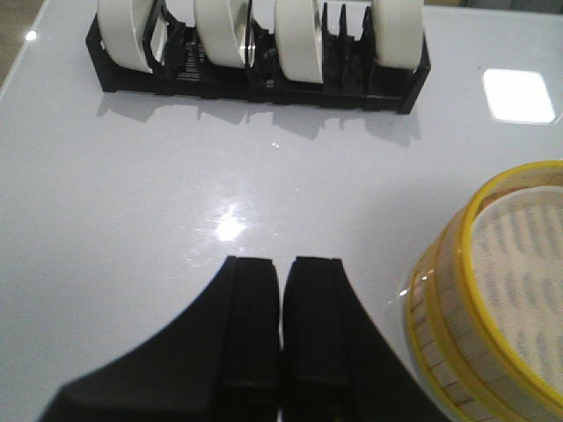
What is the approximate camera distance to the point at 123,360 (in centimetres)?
7.2

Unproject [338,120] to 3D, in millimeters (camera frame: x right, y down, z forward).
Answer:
(73, -92, 563)

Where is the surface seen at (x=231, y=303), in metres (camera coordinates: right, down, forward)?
(-0.011, 0.024, 0.093)

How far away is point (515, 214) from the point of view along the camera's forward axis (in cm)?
39.1

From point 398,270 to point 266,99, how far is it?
0.272 m

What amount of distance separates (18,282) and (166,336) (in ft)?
1.367

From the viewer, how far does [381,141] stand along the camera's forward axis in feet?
1.802

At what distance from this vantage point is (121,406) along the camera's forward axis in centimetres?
6.1

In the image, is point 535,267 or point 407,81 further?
point 407,81

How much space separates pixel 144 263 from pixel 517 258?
346 millimetres

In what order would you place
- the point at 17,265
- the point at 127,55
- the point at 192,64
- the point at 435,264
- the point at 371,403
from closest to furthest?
the point at 371,403 < the point at 435,264 < the point at 17,265 < the point at 127,55 < the point at 192,64

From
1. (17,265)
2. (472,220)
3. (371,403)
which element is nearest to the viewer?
(371,403)

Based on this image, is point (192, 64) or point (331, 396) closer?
point (331, 396)

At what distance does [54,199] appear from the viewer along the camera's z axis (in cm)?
47.1

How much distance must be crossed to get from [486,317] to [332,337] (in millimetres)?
261

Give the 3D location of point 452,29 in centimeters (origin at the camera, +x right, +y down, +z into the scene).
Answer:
(26.5, -25.3, 67.7)

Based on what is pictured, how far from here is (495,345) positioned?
0.296 meters

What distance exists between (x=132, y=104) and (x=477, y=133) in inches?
17.64

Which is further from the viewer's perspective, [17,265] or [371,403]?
[17,265]

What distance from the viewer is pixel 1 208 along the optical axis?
1.509 ft

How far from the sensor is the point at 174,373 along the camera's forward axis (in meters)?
0.070

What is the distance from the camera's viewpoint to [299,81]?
21.83 inches

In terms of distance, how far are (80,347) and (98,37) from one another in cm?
34.2
